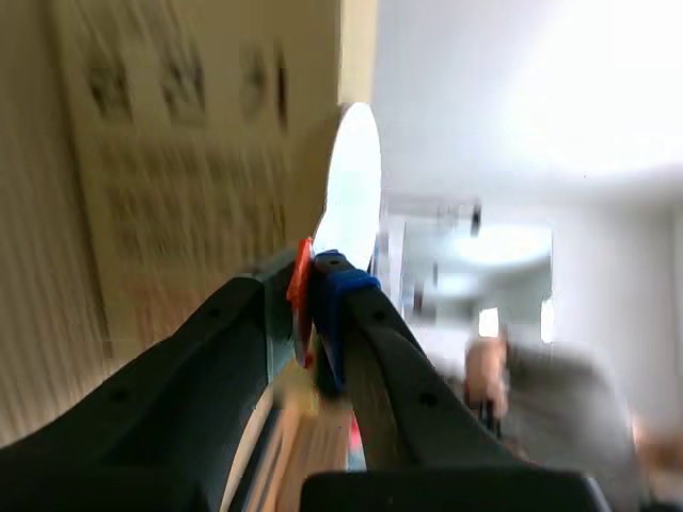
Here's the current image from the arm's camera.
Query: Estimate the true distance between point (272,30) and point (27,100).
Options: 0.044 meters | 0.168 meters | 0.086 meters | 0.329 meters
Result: 0.086 meters
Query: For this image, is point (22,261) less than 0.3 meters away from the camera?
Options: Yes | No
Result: Yes
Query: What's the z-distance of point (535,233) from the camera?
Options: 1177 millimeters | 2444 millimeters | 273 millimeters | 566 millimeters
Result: 2444 millimeters
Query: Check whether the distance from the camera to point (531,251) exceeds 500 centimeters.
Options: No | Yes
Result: No
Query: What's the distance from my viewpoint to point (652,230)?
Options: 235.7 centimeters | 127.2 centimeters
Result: 235.7 centimeters
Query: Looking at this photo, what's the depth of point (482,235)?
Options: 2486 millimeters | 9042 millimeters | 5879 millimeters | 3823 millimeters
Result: 2486 millimeters
